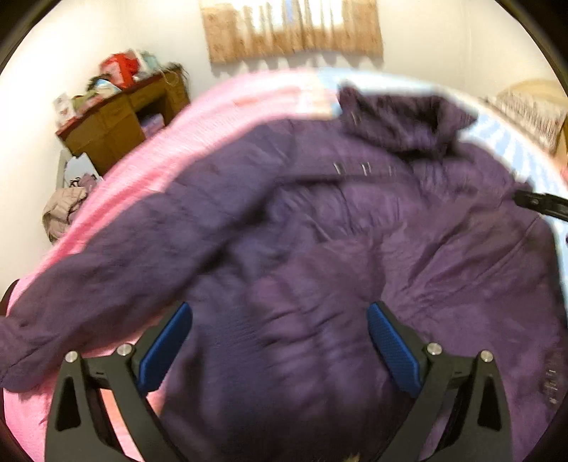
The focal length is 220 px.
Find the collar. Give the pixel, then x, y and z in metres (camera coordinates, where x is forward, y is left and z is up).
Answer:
(401,120), at (0.247, -0.183, 0.181)

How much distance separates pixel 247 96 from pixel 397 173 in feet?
1.494

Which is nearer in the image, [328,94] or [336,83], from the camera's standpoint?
[328,94]

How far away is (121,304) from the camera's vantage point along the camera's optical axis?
0.371 feet

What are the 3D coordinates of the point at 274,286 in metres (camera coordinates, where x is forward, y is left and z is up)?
(0.127, 0.002, -0.025)

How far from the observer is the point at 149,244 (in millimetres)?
136

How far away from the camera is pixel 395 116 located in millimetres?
253

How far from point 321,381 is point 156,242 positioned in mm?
136

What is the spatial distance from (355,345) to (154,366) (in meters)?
0.095

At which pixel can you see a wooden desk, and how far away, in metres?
(120, 120), 0.916 metres

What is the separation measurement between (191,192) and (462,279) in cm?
21.8

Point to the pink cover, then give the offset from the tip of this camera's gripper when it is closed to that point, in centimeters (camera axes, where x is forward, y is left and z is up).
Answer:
[141, 170], offset (12.8, 19.6, 14.0)

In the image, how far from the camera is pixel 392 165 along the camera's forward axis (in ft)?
0.630

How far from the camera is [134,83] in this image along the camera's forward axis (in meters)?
1.029

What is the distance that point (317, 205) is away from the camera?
6.51 inches

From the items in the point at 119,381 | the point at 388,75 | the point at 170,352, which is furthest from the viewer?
the point at 388,75

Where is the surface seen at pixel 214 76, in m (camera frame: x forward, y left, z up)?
(1.484, 0.572, 1.500)

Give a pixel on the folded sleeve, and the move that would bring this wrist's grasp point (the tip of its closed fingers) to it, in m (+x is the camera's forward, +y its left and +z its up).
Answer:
(291, 320), offset (-0.018, -0.008, -0.007)

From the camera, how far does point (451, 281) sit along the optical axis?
0.362 ft

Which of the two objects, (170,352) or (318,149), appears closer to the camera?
(170,352)

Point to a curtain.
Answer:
(294, 32)

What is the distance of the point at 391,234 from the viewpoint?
0.140 metres

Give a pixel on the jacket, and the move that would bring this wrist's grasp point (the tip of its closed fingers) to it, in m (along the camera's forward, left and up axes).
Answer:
(355, 231), offset (0.015, -0.054, 0.043)
